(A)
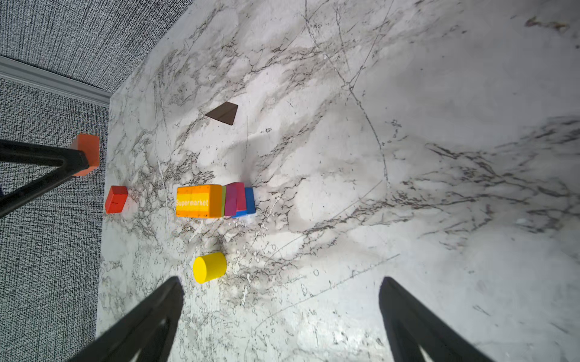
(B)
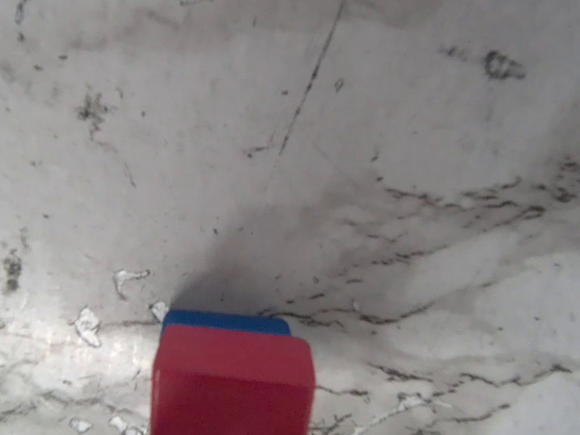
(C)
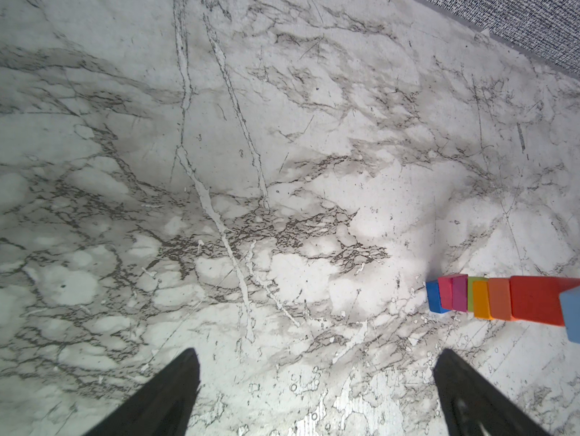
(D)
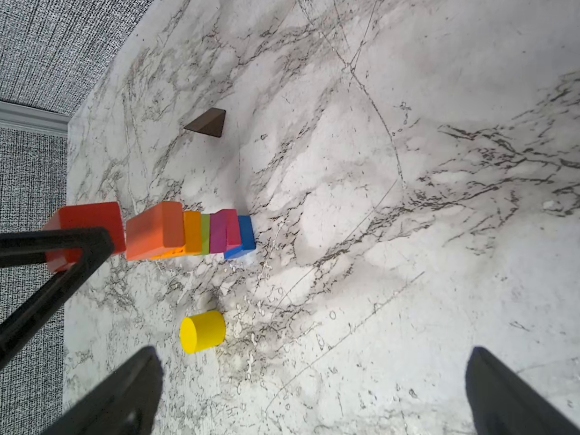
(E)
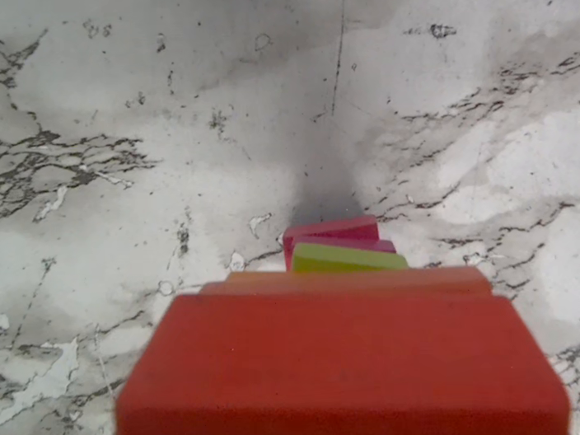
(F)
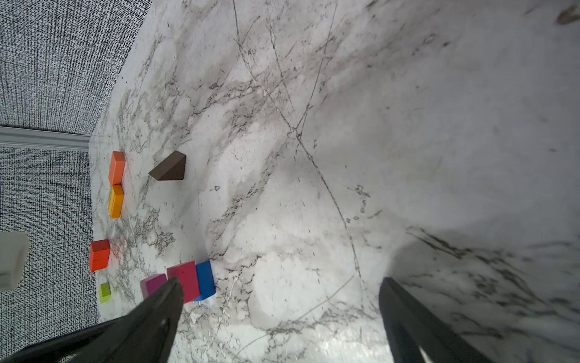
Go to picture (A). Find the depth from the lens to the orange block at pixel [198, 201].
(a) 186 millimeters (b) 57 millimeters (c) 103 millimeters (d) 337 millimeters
a
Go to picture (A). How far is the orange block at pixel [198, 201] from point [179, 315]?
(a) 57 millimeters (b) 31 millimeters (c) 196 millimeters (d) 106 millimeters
d
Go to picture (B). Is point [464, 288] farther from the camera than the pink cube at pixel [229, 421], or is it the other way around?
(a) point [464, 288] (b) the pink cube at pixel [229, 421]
a
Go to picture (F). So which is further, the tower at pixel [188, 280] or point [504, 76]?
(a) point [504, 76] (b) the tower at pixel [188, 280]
b
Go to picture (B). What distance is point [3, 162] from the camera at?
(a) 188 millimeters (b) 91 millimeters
b
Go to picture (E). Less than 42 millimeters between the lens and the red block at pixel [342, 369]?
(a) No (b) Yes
a
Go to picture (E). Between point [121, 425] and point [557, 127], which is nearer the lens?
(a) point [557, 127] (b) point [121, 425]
b
